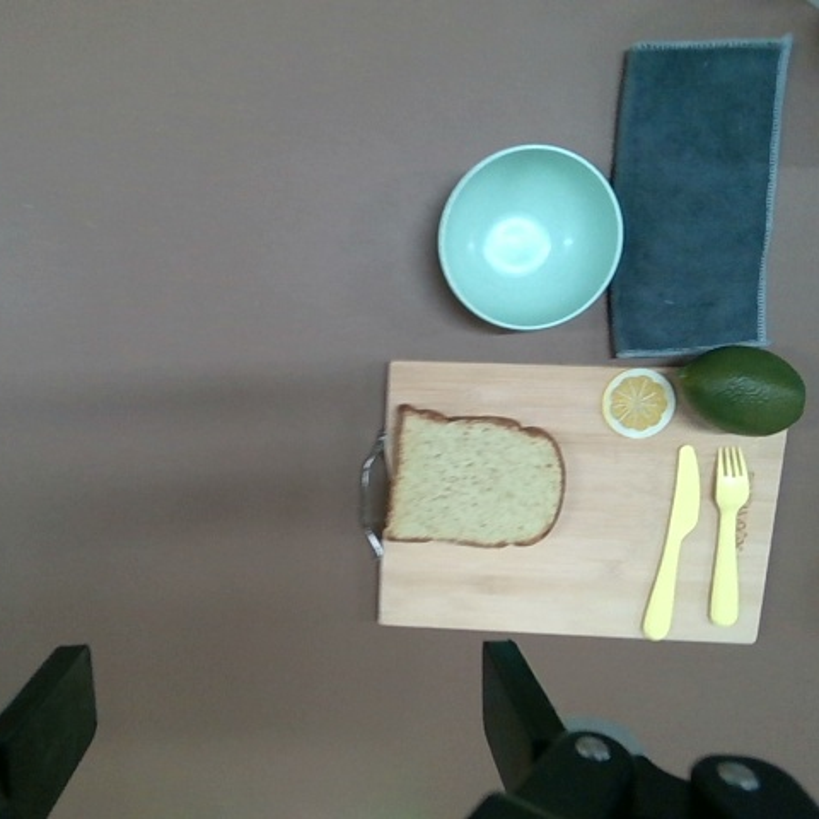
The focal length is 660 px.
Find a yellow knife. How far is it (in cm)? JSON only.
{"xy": [688, 485], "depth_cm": 54.9}
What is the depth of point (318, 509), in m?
0.585
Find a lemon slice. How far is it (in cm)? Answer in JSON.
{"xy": [638, 400], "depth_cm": 53.9}
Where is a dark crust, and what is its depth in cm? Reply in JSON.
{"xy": [403, 408], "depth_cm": 55.6}
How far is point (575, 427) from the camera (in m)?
0.551
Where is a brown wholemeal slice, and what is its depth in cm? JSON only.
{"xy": [475, 478], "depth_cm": 54.2}
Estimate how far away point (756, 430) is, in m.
0.488
